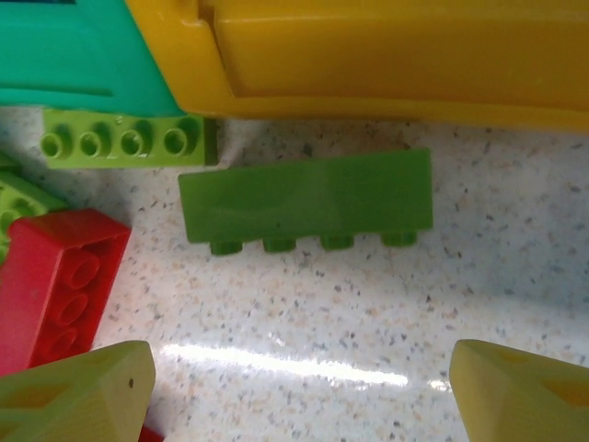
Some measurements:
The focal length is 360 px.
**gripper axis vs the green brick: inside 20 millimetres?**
No

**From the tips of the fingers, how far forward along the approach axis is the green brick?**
Approximately 14 millimetres

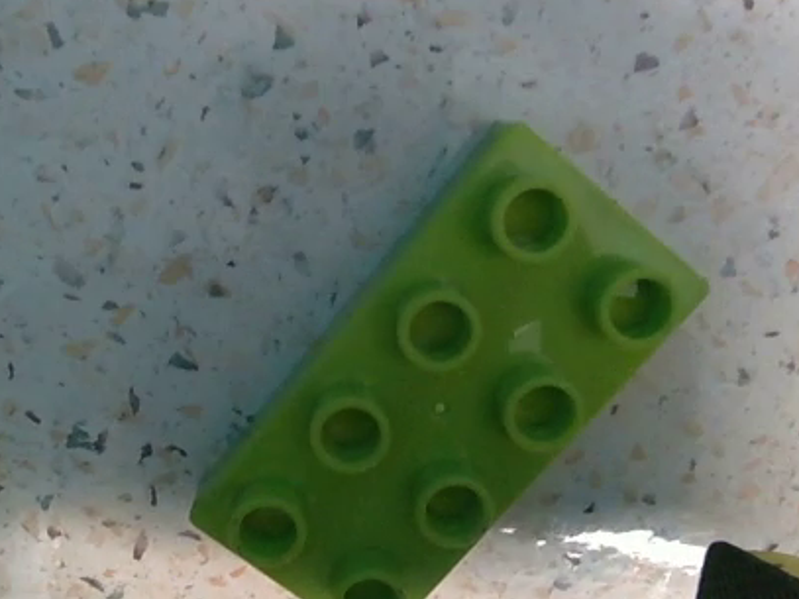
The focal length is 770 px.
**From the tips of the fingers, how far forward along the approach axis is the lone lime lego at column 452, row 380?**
Approximately 12 millimetres

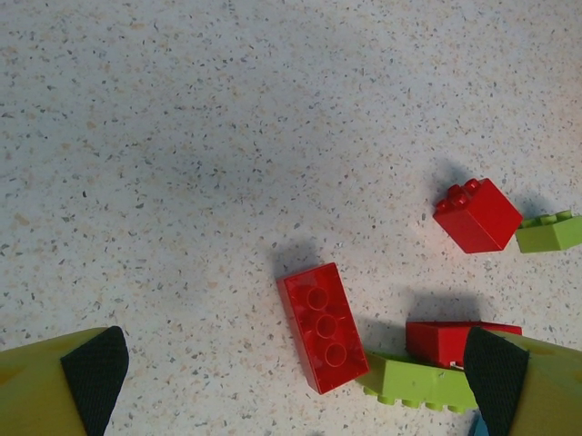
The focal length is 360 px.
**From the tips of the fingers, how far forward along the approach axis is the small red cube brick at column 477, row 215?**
Approximately 136 millimetres

